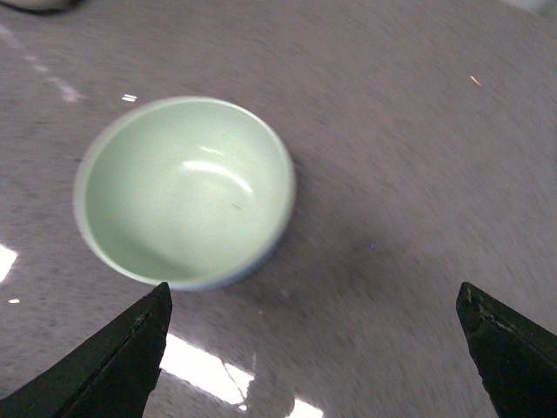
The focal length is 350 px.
How far is the green bowl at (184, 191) laterally from where the fingertips are?

left: 3.2 in

I need the approach-axis distance from the fingertips to the green bowl.

6.6 in

